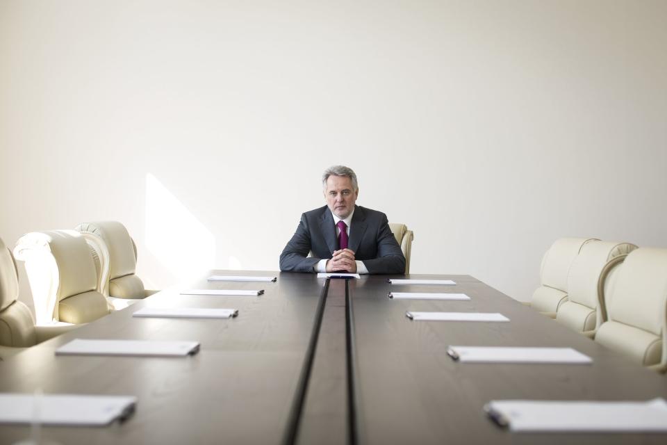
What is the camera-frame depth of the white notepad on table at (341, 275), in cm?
371.1
